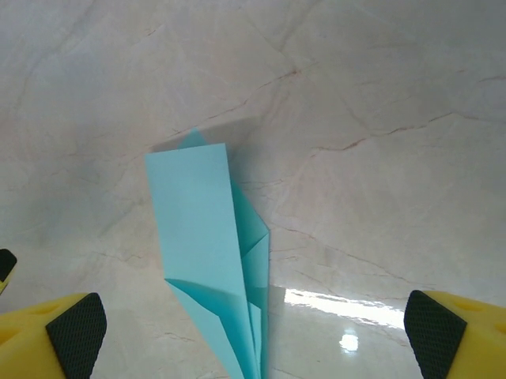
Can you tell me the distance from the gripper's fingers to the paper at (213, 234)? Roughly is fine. My estimate: 11 cm.
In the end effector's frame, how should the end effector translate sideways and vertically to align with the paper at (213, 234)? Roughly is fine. The gripper should go 2 cm left and 4 cm down.
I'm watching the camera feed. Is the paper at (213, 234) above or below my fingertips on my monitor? In the 2D image, the paper at (213, 234) is above the fingertips.
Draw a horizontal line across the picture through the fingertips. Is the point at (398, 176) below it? No.
